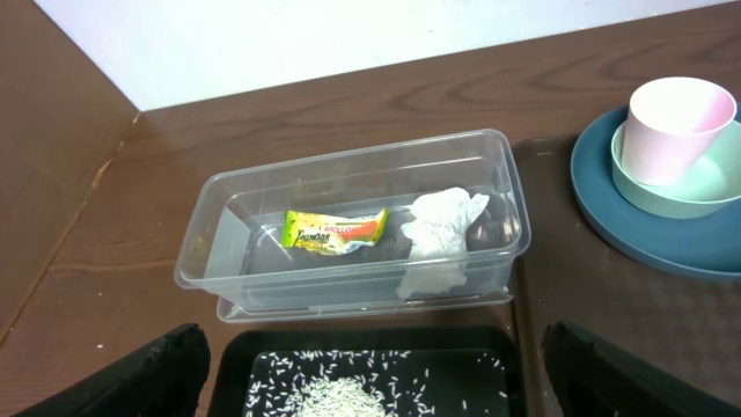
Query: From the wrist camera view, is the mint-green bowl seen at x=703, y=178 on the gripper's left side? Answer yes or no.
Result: No.
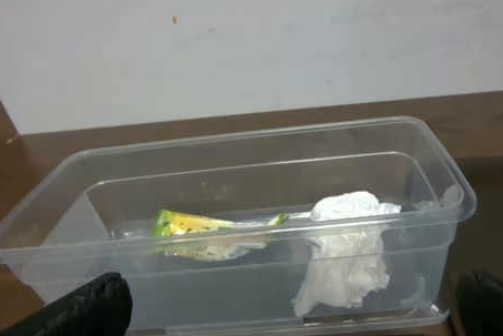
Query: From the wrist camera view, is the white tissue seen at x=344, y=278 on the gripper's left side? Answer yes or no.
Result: No.
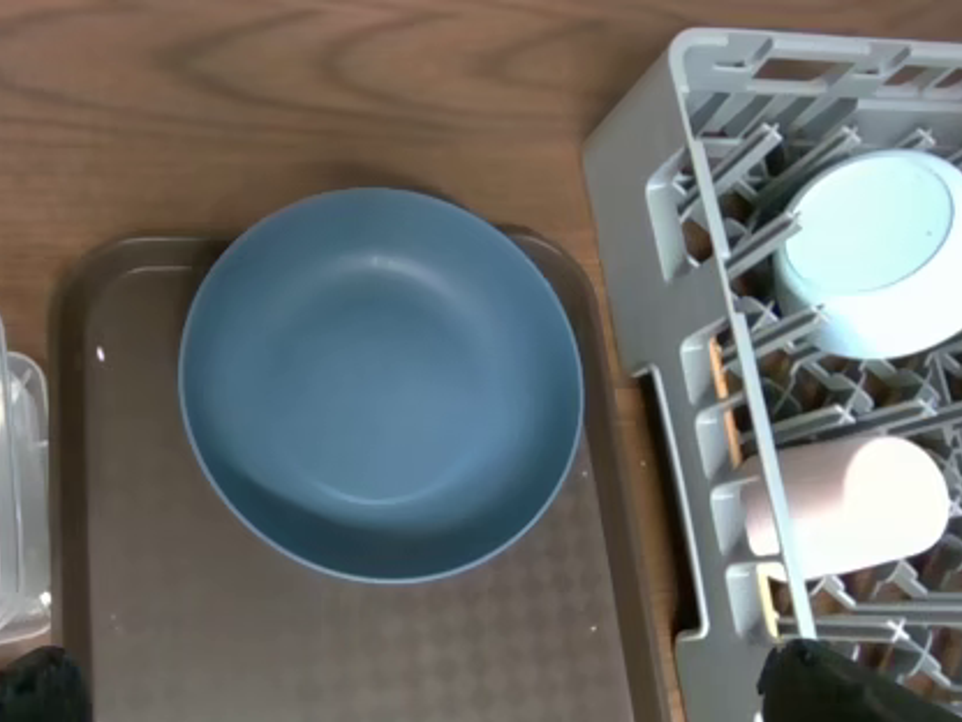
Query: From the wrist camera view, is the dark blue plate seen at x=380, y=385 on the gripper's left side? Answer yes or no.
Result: Yes.
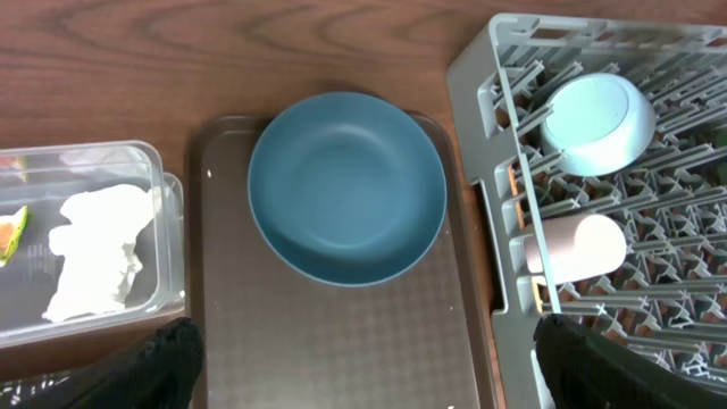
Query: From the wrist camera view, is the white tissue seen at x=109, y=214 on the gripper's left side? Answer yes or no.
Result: Yes.
